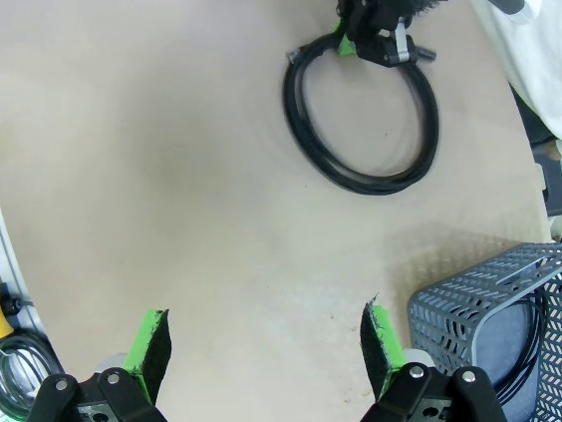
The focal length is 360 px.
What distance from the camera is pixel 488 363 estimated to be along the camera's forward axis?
1.215 feet

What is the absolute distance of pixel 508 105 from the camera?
1.228ft

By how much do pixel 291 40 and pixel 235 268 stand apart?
22.8cm

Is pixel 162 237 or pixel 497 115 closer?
pixel 162 237

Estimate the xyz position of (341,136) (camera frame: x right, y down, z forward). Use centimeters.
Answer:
(5.8, -7.2, 33.9)

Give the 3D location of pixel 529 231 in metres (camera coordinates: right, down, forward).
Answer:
(0.315, 0.025, 0.381)

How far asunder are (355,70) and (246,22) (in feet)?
0.39

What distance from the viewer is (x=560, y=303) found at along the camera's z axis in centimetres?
34.4

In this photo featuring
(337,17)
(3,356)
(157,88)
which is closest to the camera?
(157,88)

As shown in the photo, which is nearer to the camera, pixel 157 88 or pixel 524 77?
pixel 157 88

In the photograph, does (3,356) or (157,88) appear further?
(3,356)

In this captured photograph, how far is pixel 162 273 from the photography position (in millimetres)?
313

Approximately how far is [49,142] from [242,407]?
1.067 feet

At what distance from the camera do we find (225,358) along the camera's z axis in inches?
12.70

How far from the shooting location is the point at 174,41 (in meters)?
0.31

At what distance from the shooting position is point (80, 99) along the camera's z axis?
0.30m

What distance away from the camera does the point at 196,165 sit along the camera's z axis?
31.8 cm

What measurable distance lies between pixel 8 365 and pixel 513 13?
70.3 cm

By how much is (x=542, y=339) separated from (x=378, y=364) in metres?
0.43

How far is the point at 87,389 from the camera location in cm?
8.3

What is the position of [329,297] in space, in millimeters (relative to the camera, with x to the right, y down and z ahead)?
(47, 83, 338)

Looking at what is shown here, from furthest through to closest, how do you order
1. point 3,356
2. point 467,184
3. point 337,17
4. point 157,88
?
point 3,356 > point 467,184 > point 337,17 > point 157,88

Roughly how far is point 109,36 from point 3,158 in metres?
0.16
